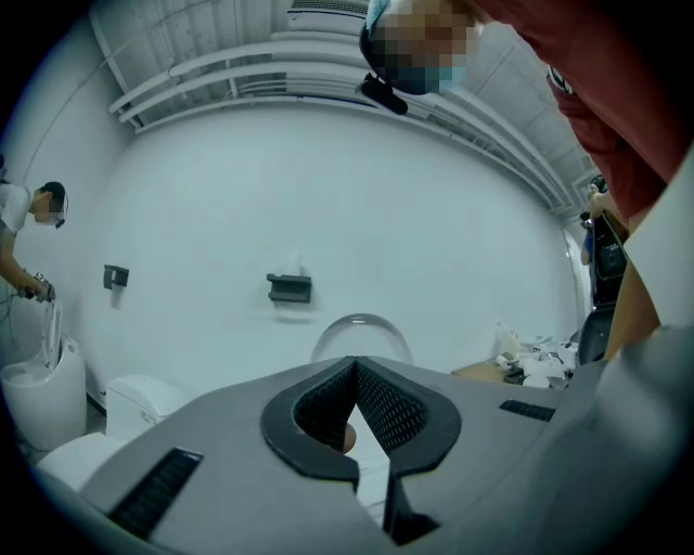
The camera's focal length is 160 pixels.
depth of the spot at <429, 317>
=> Roughly 0.773 m.
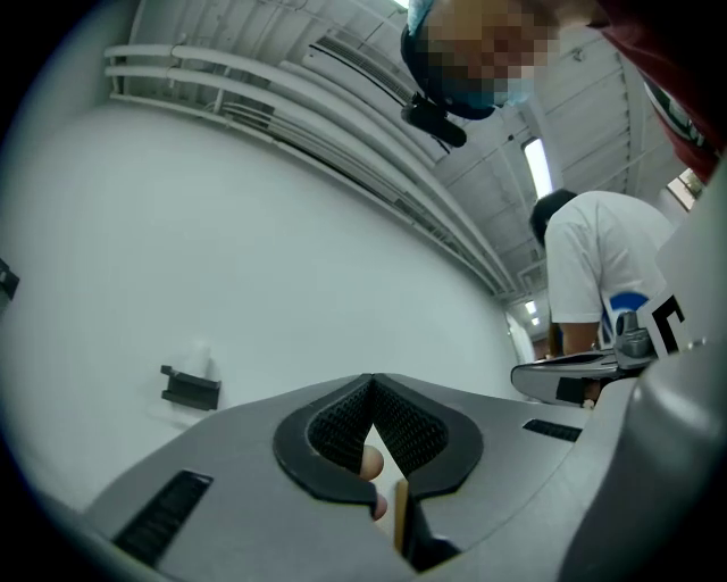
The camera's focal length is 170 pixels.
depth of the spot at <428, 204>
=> Roughly 1.441 m.
